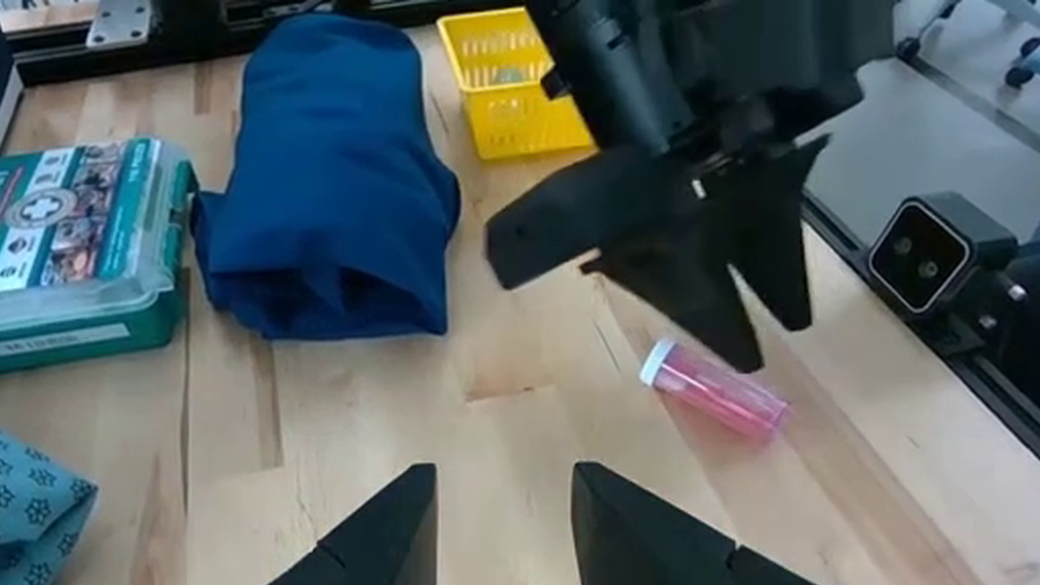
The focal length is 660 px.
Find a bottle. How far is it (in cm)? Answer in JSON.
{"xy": [679, 372], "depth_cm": 30.0}
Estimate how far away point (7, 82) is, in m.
0.502
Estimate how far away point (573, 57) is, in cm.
24.3
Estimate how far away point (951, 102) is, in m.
1.996
